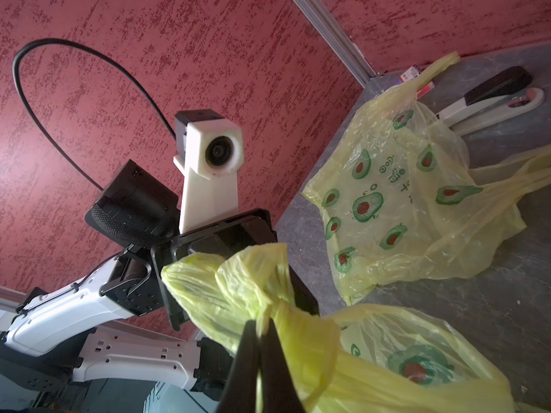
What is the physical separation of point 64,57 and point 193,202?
1.859ft

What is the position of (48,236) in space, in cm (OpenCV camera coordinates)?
(-58.2, 7.3, 53.9)

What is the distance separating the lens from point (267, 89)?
2.098 feet

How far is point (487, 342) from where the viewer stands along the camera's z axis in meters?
0.293

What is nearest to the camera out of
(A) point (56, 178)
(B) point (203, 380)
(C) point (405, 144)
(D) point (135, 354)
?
(D) point (135, 354)

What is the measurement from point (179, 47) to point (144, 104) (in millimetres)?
153

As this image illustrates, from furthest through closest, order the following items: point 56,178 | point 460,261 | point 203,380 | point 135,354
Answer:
point 56,178 > point 203,380 > point 135,354 > point 460,261

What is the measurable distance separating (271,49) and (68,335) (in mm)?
690

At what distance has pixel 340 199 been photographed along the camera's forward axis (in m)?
0.563

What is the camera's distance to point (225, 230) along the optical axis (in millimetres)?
173

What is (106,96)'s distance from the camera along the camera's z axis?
499 mm

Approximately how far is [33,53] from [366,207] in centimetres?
75.0

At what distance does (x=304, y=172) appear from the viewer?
30.49 inches

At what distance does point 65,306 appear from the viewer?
0.842ft

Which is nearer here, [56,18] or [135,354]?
[135,354]

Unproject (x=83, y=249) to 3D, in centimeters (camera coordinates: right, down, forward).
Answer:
(-52.1, 10.7, 58.0)

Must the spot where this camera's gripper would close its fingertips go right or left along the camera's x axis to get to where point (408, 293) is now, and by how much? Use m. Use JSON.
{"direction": "right", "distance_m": 0.209}

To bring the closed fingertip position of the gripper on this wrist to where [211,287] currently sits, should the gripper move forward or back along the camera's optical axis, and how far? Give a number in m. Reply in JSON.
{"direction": "forward", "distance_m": 0.018}

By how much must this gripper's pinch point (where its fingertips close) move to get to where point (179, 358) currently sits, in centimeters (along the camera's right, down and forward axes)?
(-16.9, 21.0, 31.8)

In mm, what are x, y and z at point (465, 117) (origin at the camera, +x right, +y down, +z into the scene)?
(304, -135, 405)

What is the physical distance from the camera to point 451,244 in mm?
325

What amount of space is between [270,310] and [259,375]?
0.081ft

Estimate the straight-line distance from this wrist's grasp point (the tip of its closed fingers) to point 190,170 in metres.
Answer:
0.102

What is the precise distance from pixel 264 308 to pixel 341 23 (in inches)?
29.23

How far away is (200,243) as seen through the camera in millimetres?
157

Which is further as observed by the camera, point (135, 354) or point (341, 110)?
point (341, 110)
